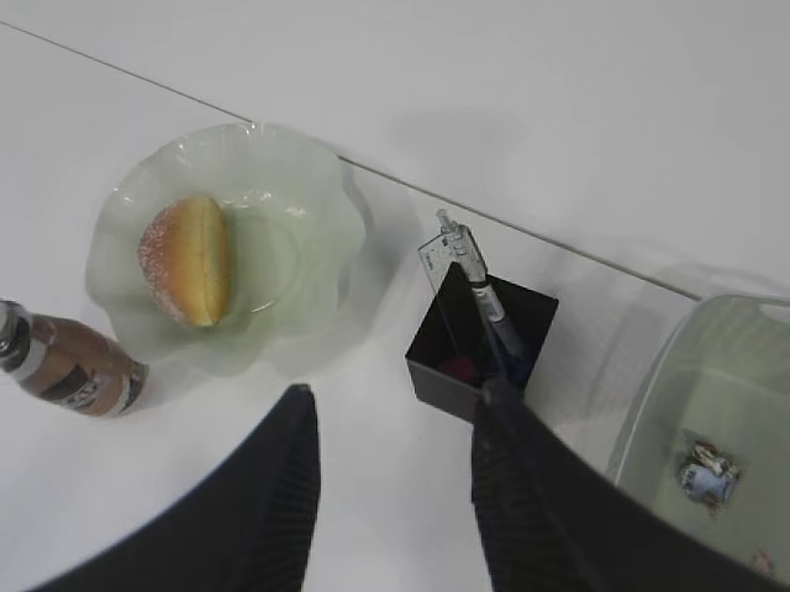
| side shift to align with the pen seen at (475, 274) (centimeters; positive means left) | -5.6 |
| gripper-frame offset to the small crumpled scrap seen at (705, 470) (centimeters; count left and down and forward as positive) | [-21.1, 21.3, 20.8] |
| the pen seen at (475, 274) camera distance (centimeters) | 36.9 |
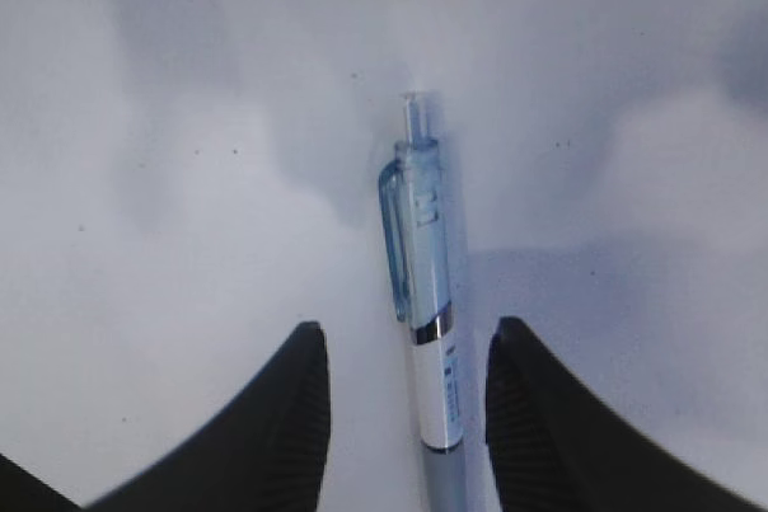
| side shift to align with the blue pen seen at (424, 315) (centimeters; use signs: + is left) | -0.6 |
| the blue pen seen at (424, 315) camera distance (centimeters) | 15.9 |
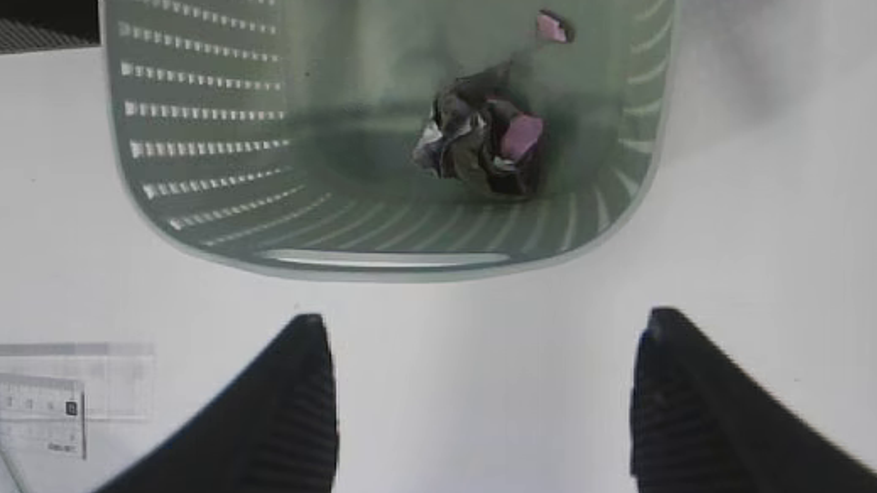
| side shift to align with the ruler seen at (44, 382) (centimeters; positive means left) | 16.2 |
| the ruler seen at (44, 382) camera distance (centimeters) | 31.8 |
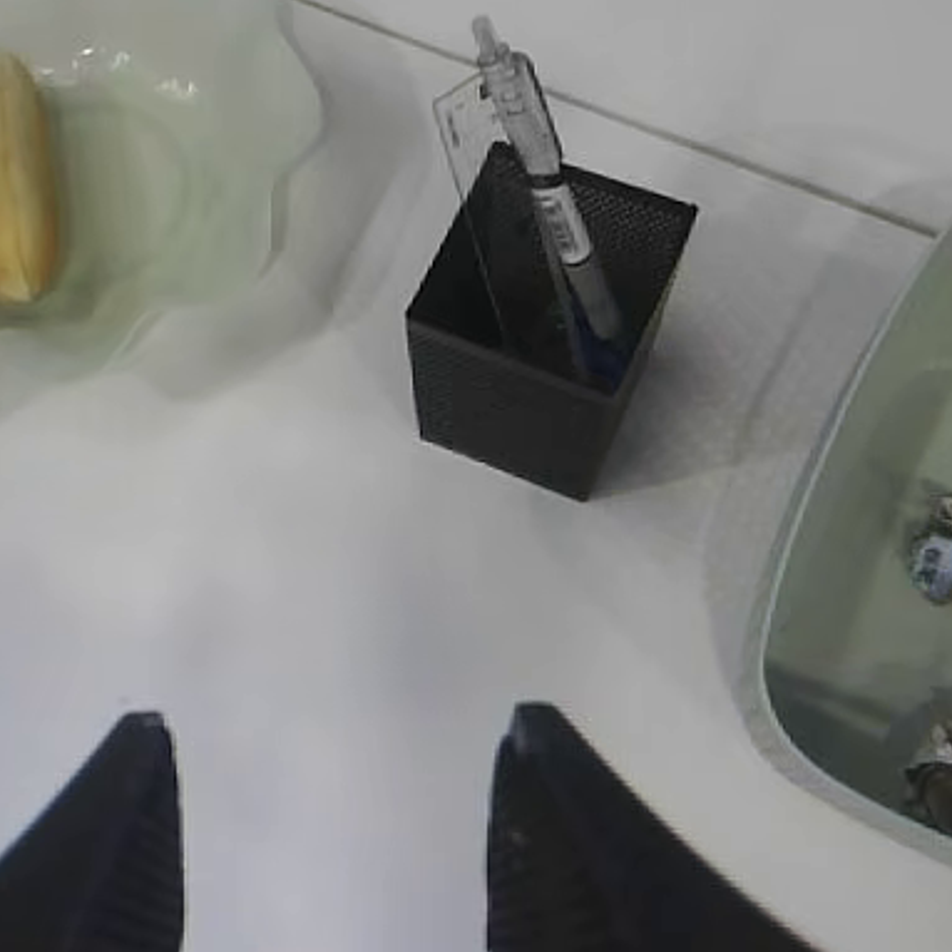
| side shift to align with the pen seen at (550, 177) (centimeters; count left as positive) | -7.8 |
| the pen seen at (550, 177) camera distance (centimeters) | 39.5 |
